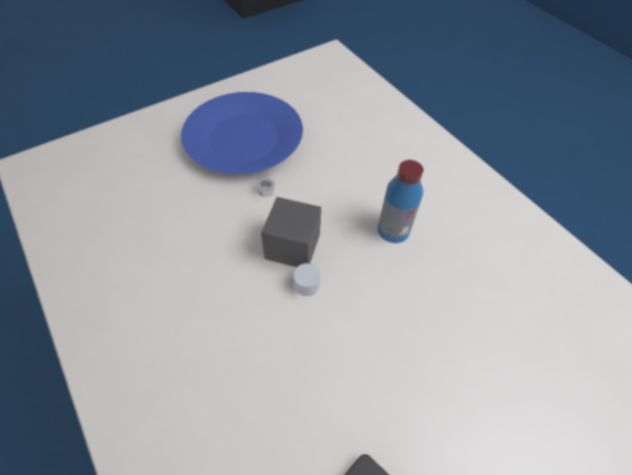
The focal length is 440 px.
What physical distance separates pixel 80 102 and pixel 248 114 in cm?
147.7

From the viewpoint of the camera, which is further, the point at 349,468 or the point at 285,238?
the point at 285,238

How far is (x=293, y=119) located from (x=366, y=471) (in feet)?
1.748

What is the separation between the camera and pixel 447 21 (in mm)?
2312

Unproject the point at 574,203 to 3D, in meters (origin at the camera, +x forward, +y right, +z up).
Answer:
(1.606, 0.938, 0.124)

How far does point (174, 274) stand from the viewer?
1.895 ft

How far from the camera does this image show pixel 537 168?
1.702 meters

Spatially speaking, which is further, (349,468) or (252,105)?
(252,105)

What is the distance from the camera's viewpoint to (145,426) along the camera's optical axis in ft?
1.533

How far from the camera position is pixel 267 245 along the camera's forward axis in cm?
56.3

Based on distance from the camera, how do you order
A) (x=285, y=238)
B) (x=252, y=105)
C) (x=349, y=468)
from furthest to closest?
(x=252, y=105) > (x=285, y=238) > (x=349, y=468)

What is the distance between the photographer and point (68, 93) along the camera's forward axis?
190.6cm

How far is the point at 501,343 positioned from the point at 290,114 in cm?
47.9

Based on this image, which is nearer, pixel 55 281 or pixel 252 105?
pixel 55 281

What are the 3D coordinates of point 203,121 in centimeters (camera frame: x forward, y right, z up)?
(73.6, -19.0, 19.6)

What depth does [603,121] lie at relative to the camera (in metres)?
1.874

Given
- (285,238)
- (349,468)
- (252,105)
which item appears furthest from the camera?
(252,105)

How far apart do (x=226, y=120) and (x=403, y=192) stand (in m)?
0.368

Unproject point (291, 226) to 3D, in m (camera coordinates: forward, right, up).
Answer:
(0.551, -0.031, 0.014)

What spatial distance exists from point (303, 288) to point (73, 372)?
0.931 feet

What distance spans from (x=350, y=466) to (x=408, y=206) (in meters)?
0.303

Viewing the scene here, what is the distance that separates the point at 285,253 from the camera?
22.31 inches

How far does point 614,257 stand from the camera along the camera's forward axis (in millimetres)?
1472
